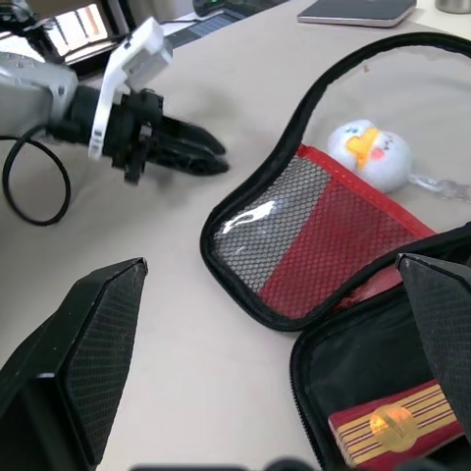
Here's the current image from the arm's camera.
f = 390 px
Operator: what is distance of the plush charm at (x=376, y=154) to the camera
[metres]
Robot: 0.278
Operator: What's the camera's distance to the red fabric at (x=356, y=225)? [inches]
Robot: 10.1
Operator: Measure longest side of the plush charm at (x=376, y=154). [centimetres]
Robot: 6.3
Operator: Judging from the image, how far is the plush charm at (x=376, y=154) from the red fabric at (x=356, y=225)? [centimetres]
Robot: 6.0
